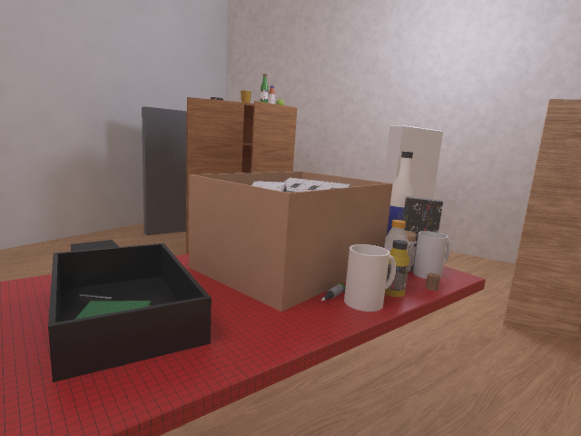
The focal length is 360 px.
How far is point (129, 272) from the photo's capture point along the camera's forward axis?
0.745 meters

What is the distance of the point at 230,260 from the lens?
74.6 centimetres

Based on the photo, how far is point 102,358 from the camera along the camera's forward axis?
0.465m

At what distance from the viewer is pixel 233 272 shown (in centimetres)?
74.3

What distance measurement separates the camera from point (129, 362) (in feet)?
1.591

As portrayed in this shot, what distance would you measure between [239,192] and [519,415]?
52.76 inches

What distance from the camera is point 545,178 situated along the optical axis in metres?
1.789

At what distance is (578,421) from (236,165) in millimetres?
2295

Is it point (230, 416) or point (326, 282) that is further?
point (230, 416)

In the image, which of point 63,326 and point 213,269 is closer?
point 63,326

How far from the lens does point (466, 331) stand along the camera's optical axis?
188.9 cm

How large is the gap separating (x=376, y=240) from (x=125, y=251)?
0.578m

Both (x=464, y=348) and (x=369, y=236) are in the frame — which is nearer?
(x=369, y=236)

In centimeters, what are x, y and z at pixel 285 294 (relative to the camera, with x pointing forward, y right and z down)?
(66.3, -0.9, 14.1)

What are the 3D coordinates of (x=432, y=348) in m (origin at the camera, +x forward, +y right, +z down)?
(1.702, 0.672, 0.616)

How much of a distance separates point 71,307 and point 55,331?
8.45 inches

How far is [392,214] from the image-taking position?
1012 millimetres

